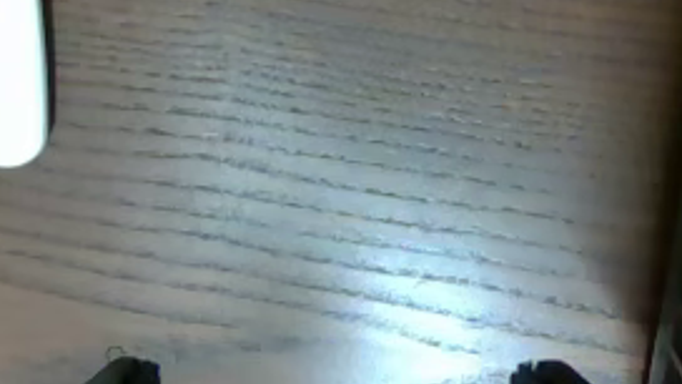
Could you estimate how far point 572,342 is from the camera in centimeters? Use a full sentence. The distance from the camera to point 572,342 is 22.2 cm.
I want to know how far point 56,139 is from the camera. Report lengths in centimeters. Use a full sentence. The distance between the camera and point 56,139 comes out to 20.2 cm.
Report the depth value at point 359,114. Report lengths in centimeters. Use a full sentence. The picture puts point 359,114 at a depth of 19.7 cm.
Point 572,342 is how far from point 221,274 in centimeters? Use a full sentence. The distance separating point 221,274 and point 572,342 is roughly 9.5 cm.
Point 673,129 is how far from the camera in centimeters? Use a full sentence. From where the picture was taken, point 673,129 is about 19.6 cm away.
